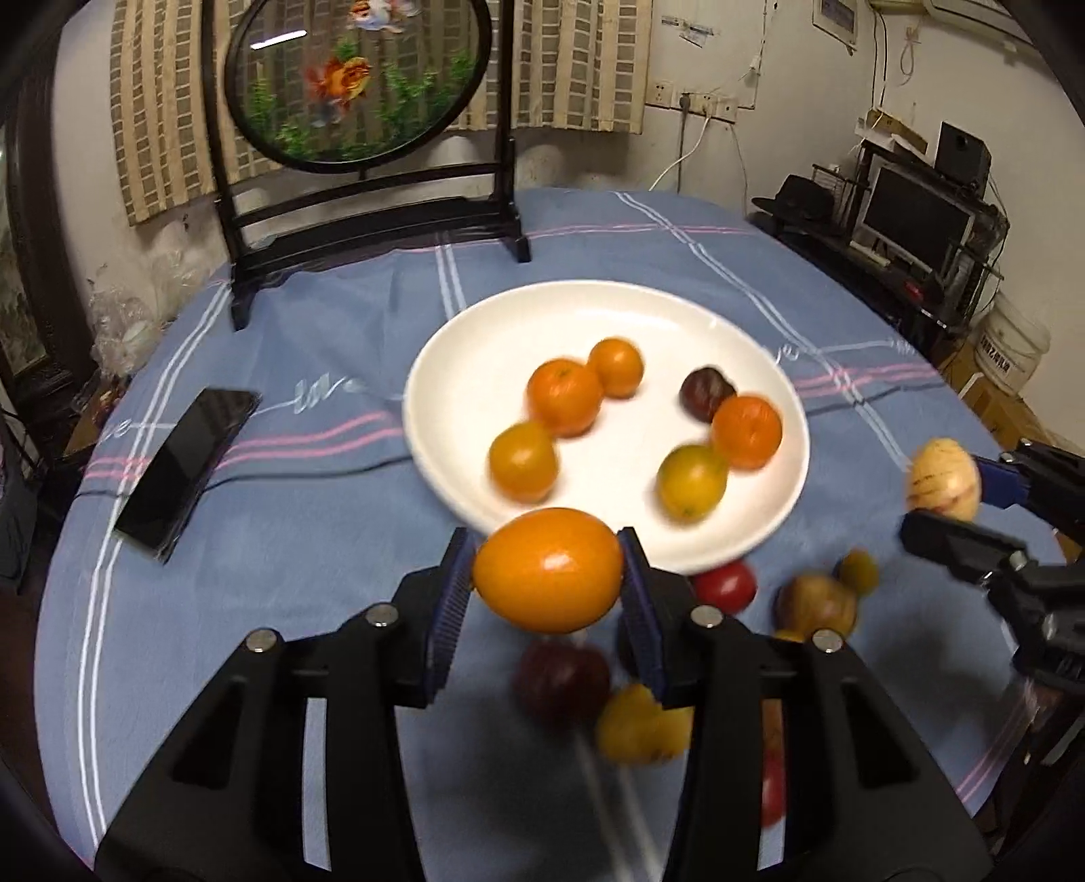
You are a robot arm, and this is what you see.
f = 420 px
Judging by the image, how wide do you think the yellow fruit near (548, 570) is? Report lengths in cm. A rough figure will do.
That'd be about 4 cm.
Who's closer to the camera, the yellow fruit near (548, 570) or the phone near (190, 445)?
That's the yellow fruit.
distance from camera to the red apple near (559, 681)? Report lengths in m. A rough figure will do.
Its depth is about 0.13 m.
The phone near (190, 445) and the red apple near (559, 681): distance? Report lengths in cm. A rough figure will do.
My estimate is 30 cm.
